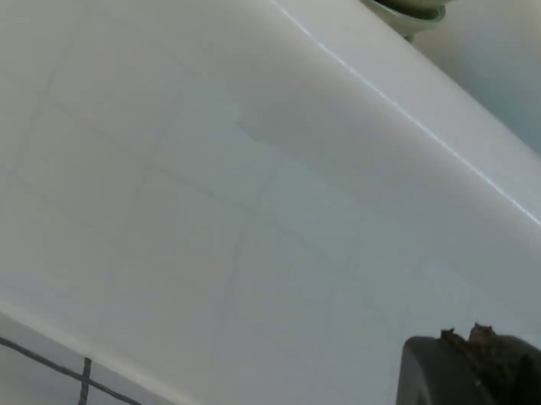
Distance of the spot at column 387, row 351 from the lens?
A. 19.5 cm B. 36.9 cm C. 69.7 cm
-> A
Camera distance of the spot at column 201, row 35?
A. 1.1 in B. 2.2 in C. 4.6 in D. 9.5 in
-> C
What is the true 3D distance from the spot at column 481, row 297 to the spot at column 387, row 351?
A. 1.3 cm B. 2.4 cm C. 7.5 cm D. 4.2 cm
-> D
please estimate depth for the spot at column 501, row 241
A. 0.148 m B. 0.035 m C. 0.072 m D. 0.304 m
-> A
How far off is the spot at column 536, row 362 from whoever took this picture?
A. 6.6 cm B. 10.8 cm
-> B
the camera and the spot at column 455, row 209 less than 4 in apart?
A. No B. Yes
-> A
